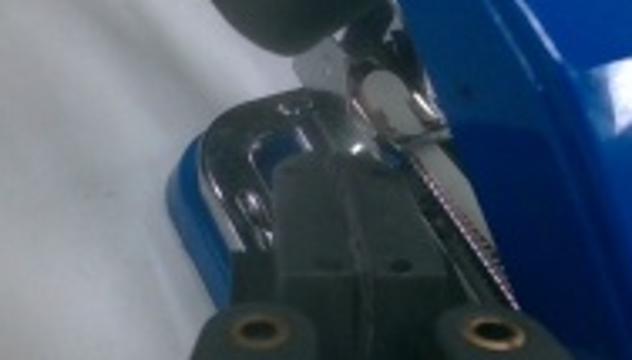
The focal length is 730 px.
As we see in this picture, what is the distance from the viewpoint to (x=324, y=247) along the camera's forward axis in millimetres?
78

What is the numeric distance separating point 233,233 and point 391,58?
3.7cm

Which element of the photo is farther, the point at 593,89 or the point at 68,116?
the point at 68,116

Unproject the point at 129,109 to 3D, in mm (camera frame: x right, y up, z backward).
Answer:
(-39, 15, -148)

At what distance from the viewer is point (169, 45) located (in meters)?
0.163

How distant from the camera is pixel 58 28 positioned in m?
0.159

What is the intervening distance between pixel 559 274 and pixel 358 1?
4.3 cm

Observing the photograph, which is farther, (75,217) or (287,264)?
(75,217)

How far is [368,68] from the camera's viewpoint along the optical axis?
0.120 m

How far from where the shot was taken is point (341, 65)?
0.120 m

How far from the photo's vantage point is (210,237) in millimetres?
122

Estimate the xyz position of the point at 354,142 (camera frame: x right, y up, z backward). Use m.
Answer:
(0.006, 0.006, -0.114)

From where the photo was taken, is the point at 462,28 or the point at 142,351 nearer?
the point at 462,28

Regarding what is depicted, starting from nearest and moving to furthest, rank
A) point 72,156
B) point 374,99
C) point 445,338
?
point 445,338 → point 374,99 → point 72,156

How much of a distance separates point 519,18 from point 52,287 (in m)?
0.085

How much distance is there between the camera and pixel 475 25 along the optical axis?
84 millimetres

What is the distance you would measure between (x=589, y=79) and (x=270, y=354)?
4.5cm

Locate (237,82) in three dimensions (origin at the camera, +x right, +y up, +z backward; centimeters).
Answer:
(-1.8, 2.1, -16.0)

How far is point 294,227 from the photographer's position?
81 millimetres

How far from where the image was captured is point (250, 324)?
0.069 m

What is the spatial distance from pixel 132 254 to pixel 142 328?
0.048 ft

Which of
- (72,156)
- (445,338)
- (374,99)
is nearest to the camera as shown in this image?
(445,338)

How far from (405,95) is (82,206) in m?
0.061
